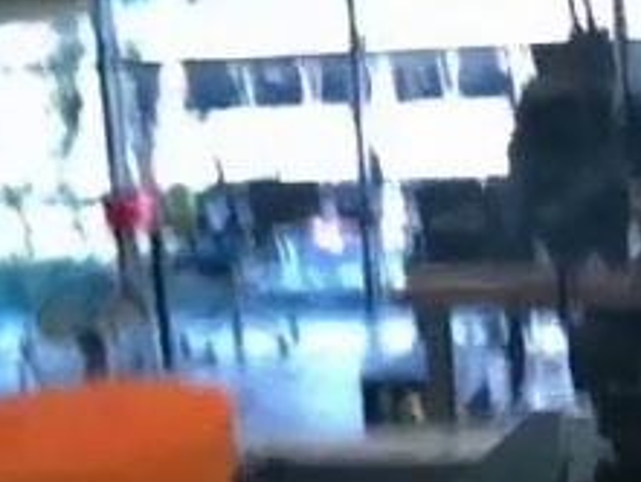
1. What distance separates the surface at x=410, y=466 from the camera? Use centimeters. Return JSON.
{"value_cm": 85.9}
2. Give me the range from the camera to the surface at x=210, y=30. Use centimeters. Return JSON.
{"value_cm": 480.2}
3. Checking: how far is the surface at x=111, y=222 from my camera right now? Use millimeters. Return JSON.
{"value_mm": 5066}
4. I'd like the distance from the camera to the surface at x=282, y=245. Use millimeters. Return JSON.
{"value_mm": 4819}
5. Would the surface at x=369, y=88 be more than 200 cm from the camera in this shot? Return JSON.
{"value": true}
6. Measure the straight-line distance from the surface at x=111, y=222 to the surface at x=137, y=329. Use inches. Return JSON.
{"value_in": 21.6}
